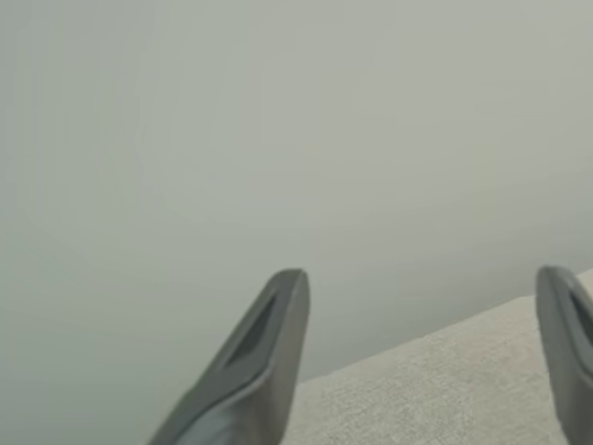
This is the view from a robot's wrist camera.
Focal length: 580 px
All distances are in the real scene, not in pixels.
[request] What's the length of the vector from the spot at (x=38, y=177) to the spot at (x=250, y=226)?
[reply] Around 167 mm
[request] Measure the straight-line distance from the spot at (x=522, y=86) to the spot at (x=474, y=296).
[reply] Around 243 mm
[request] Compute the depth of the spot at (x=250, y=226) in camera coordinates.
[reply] Around 531 mm
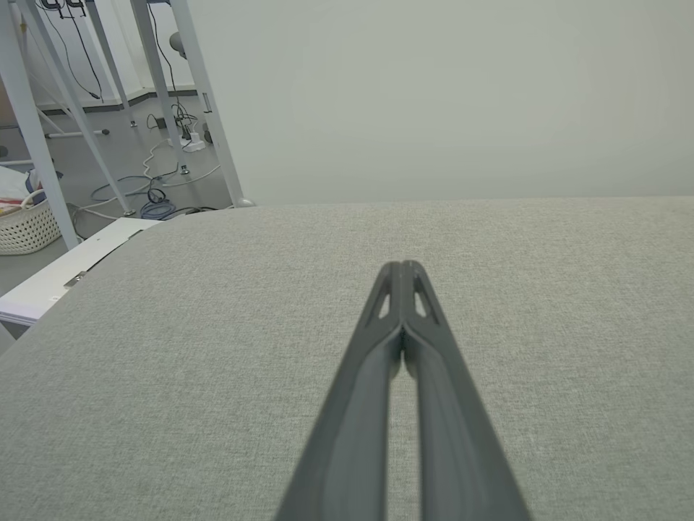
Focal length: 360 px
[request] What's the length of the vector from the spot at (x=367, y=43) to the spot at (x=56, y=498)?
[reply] Around 611 mm
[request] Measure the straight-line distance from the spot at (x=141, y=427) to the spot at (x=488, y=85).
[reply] Around 613 mm
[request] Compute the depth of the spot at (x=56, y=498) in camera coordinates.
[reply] Around 214 mm
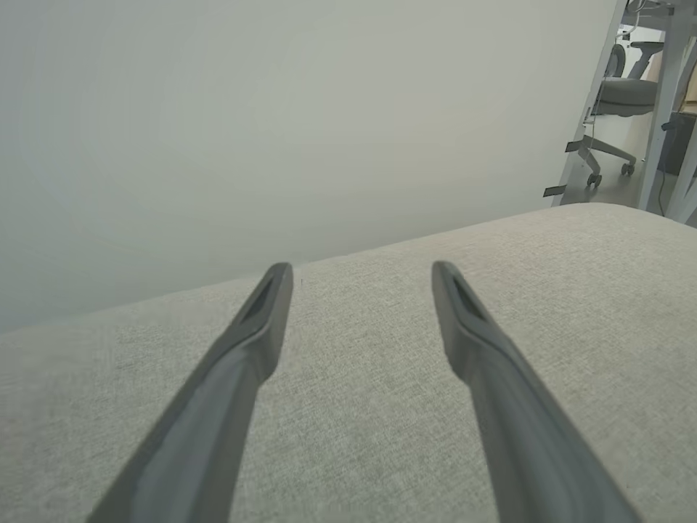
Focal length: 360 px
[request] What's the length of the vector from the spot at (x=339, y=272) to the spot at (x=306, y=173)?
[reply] Around 230 mm
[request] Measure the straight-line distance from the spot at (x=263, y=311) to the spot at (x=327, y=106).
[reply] Around 426 mm
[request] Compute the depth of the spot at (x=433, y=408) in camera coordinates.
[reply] Around 182 mm
